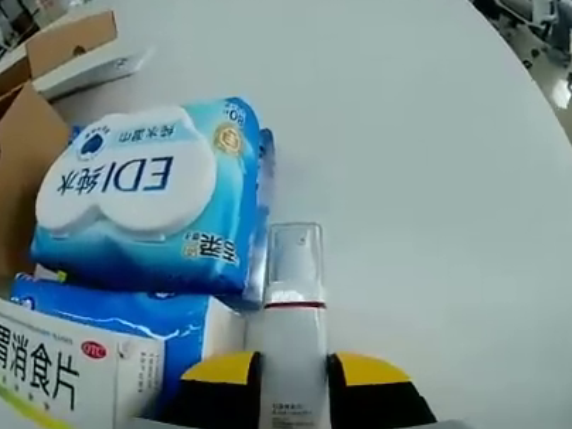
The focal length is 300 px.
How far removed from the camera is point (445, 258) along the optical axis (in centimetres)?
16.0

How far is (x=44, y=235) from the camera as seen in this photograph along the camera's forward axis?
0.13 meters

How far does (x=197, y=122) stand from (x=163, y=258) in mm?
69

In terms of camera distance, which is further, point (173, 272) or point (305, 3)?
point (305, 3)

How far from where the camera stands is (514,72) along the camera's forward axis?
0.23 metres

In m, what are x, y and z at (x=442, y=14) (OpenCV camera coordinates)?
(0.213, -0.271, 0.296)

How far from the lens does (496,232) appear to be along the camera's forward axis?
162 mm

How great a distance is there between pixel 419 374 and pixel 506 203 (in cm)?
13.1

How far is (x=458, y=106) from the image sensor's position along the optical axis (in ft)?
0.70

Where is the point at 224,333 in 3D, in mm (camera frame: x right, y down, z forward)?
(-26, 51, 120)

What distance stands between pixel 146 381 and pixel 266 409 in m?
0.05

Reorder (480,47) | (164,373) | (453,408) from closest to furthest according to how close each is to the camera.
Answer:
1. (164,373)
2. (453,408)
3. (480,47)

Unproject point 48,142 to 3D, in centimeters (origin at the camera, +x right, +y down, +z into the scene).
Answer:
(-21.0, -6.6, 19.8)

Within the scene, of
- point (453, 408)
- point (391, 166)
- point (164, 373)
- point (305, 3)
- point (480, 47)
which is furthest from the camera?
point (305, 3)

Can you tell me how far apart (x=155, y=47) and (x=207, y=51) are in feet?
0.32

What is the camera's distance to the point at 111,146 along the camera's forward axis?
13.4 cm

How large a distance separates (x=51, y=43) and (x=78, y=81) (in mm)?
160

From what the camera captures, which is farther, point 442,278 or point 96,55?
point 96,55

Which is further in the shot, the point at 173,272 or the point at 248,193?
the point at 248,193

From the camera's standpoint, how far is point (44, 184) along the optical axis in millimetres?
131

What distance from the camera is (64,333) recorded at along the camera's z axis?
68 millimetres

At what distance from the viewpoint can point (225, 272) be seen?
0.399 feet
